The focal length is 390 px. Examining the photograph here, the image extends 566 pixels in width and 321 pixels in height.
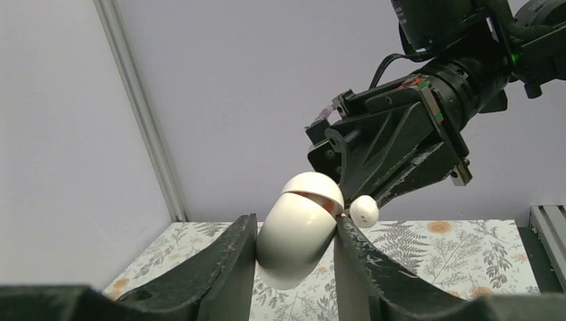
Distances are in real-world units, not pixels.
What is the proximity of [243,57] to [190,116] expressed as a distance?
17.6 cm

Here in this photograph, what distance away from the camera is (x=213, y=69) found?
758 mm

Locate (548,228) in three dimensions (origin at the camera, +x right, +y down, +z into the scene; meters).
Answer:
(0.428, 0.110, 0.596)

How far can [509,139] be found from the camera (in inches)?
25.14

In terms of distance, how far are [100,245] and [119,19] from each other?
0.431m

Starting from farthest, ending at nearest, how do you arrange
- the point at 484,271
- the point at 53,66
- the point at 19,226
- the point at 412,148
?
1. the point at 53,66
2. the point at 19,226
3. the point at 484,271
4. the point at 412,148

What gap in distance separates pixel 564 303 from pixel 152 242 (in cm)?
88.2

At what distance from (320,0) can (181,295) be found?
2.137 feet

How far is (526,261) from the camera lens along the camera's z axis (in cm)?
54.3

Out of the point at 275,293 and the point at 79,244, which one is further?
the point at 79,244

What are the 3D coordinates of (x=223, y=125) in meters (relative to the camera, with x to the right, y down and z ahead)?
(-0.121, -0.071, 0.799)

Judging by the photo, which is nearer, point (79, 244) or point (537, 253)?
point (537, 253)

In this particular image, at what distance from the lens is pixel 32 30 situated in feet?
2.046

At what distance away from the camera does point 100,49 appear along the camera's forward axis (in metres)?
0.747

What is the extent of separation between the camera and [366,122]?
0.272 metres

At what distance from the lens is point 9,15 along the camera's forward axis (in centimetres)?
59.2

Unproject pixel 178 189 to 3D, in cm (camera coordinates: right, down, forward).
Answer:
(-24.0, 6.7, 89.8)

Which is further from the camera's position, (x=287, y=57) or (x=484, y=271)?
(x=287, y=57)

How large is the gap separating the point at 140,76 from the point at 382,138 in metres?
0.691

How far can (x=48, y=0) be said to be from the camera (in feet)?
2.137

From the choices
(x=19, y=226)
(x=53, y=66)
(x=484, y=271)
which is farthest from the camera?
(x=53, y=66)

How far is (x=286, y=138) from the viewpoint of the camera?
766 millimetres

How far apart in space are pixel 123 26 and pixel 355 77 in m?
0.463
